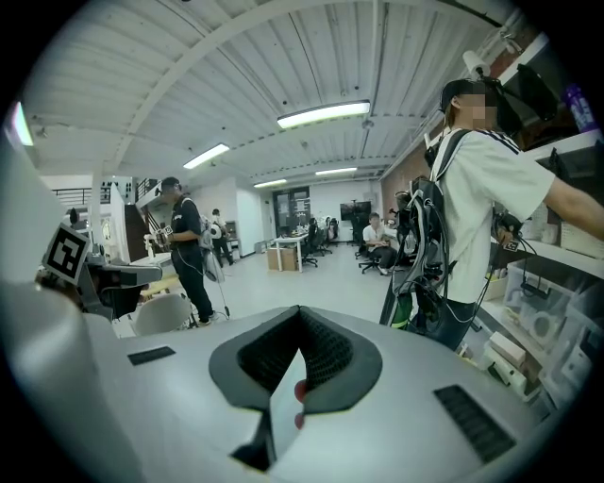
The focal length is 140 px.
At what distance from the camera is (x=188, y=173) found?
10.741 feet

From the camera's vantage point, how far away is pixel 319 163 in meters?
4.07

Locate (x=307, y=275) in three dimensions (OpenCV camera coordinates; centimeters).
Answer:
(9.9, 76.0, 279.8)

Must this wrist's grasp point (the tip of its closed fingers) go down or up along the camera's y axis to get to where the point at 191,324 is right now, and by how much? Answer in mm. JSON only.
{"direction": "down", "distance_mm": 646}

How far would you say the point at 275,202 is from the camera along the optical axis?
527.3cm

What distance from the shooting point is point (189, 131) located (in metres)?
1.69

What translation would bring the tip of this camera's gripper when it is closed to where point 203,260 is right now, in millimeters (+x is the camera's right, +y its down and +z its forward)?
(-1062, 194, 1246)

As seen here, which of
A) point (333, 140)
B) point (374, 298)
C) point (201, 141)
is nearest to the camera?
point (374, 298)

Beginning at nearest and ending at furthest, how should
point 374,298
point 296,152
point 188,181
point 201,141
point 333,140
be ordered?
point 374,298, point 201,141, point 333,140, point 296,152, point 188,181

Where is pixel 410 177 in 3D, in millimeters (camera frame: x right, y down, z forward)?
(2433, -1363, 2627)

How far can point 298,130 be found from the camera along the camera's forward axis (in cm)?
232.3

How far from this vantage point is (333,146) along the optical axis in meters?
3.03

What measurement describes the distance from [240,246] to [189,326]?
374.3 cm

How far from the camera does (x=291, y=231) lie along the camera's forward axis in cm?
328.8

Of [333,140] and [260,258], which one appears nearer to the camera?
[333,140]

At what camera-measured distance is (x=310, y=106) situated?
1.67 m

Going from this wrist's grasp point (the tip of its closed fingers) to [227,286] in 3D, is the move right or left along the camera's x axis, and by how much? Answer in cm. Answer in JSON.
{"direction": "left", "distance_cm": 141.9}

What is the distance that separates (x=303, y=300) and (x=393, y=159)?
4.42 metres

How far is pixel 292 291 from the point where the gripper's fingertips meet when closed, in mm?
2270

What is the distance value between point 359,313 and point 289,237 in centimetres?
223.9

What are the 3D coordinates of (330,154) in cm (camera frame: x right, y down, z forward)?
(76.0, -223.9, 344.5)

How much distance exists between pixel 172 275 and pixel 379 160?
507.2 cm

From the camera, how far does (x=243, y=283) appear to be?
2585 mm

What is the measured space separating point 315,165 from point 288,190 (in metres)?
1.42

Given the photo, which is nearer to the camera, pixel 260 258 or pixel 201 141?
pixel 201 141

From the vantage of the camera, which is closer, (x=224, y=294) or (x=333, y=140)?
(x=224, y=294)

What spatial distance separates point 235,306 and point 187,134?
2.97 m
